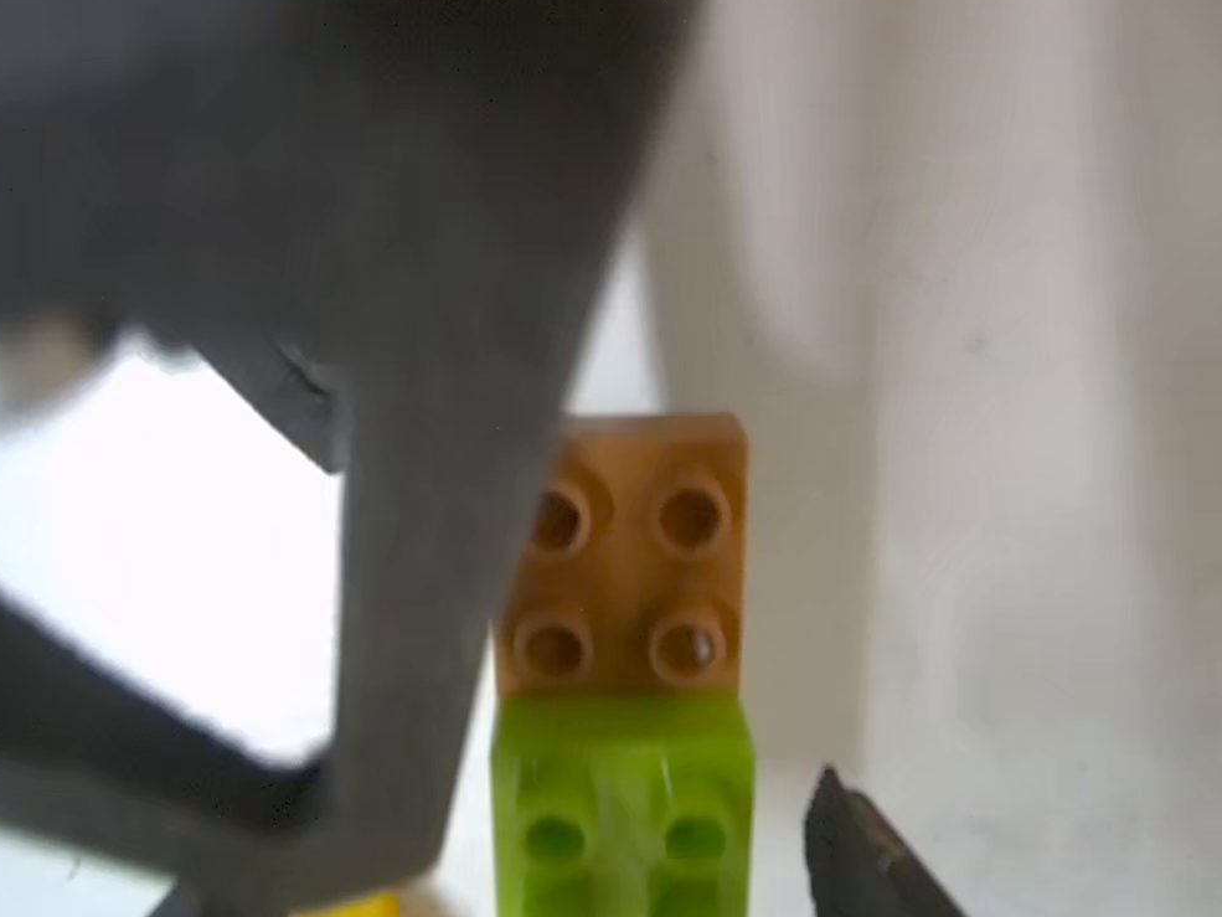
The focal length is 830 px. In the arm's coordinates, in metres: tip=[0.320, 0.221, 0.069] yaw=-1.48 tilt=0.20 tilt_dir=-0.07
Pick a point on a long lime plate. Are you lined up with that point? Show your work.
Long lime plate: at (624, 885)
Where the gripper would land: (536, 842)
Gap right in the picture ~ 0.011 m
Gap up in the picture ~ -0.006 m
Picture right, in the arm's axes = (cos(yaw), sin(yaw)) = (cos(-1.48), sin(-1.48)) = (0.091, -0.996)
Picture up, in the arm's axes = (-sin(yaw), cos(yaw)) = (0.996, 0.091)
Move = gap right * picture right + gap up * picture up = 0.011 * (0.091, -0.996) + (-0.006) * (0.996, 0.091) = (-0.005, -0.012) m
Target = tip + move = (0.320, 0.221) + (-0.005, -0.012) = (0.315, 0.209) m
Length of the move = sqrt((-0.005)**2 + (-0.012)**2) = 0.013 m
Lined up (within 0.02 m)? 0.013 < 0.02, so yes
